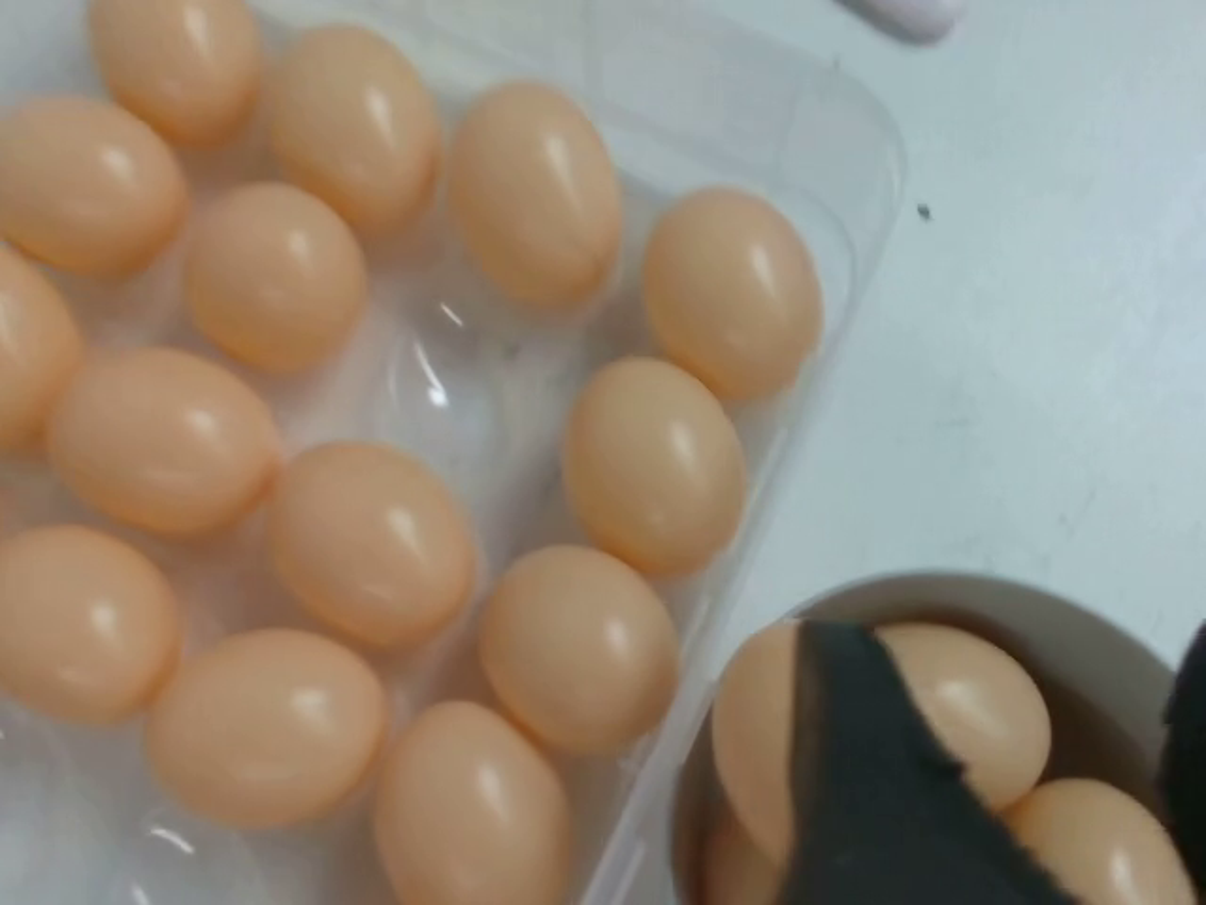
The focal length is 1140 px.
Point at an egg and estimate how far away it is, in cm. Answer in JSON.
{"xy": [534, 187], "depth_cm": 28.4}
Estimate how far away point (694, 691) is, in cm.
29.5
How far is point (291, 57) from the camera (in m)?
0.303
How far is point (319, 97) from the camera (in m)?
0.293
